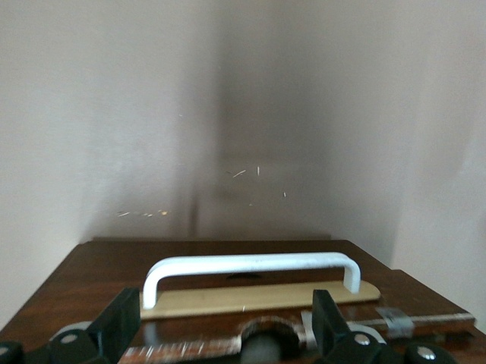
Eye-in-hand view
Is the white U-shaped handle within 40 millimeters of the gripper's line of approach?
yes
Question for the scene: gripper goes 20 millimeters ahead in its facing direction — is the white U-shaped handle still beyond it?
yes
